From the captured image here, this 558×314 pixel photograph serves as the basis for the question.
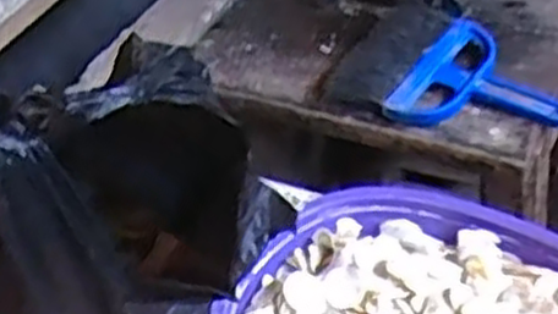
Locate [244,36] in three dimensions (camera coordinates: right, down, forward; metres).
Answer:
(-0.035, -0.123, 0.956)

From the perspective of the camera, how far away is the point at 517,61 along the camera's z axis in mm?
853

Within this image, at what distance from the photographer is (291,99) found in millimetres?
857

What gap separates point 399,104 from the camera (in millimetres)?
811

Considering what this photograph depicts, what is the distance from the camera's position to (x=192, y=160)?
1.821 feet

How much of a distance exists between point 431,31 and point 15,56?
52.5cm

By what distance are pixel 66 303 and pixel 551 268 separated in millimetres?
326

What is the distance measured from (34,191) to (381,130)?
1.499 feet

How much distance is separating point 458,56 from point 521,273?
0.990 feet

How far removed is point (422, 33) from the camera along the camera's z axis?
871 mm

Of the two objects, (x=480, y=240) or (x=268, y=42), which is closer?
(x=480, y=240)

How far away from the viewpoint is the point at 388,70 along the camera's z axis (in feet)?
2.78

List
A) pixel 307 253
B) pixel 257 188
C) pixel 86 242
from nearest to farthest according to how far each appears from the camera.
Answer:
pixel 86 242 < pixel 257 188 < pixel 307 253

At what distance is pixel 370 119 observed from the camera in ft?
2.70

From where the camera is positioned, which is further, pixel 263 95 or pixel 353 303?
pixel 263 95

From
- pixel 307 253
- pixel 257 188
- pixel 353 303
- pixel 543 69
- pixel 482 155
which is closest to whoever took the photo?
pixel 257 188

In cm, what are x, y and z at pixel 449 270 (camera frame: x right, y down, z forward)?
(11.4, 7.6, 62.1)

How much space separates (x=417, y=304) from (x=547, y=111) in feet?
0.85

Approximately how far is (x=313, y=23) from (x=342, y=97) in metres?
0.14

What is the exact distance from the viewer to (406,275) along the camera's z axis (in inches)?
24.35

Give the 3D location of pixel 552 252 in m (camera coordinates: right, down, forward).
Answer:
(0.183, 0.064, 0.619)

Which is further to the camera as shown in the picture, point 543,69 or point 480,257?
point 543,69

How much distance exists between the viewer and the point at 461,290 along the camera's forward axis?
0.60 m
